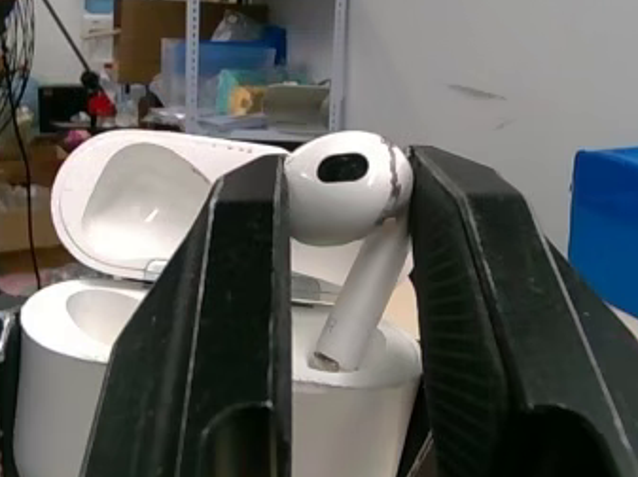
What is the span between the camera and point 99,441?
0.204 ft

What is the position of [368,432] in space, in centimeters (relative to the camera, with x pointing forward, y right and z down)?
(10.4, 0.7, 2.6)

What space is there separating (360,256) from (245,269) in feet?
0.120

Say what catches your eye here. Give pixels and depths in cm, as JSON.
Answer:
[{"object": "open white case", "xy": [345, 466], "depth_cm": 10.6}]

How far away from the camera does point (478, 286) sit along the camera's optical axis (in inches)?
2.64

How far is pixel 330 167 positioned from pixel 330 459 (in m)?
0.040

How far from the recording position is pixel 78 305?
0.407 feet

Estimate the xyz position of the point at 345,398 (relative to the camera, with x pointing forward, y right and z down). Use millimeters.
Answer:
(101, 3, 21)

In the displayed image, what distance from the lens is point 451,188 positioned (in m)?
0.078

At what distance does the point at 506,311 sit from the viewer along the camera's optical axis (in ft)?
0.210

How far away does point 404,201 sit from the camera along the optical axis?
94 mm

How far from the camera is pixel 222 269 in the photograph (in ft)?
0.227

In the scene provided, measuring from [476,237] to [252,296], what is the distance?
0.022 meters

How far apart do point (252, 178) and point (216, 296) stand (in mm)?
22

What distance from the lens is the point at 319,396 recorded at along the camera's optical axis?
10.0 cm
